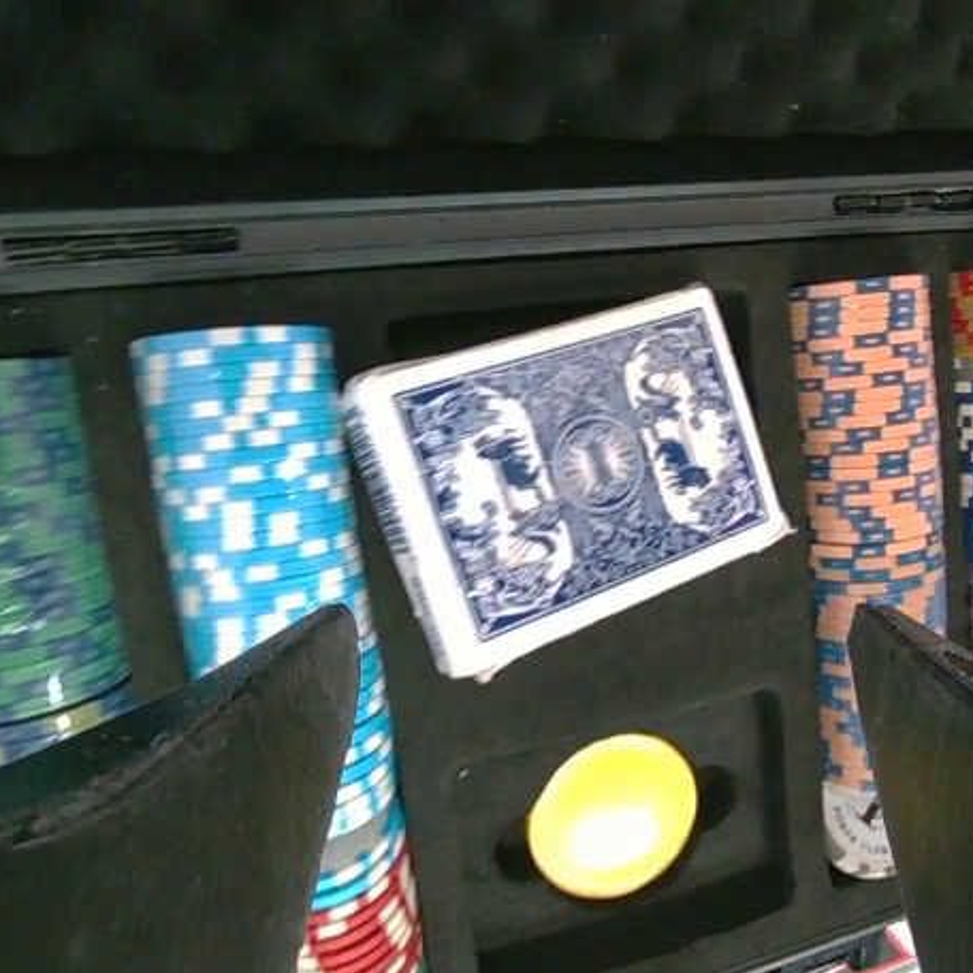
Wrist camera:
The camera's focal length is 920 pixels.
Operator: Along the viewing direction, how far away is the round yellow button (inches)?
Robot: 10.1 in.
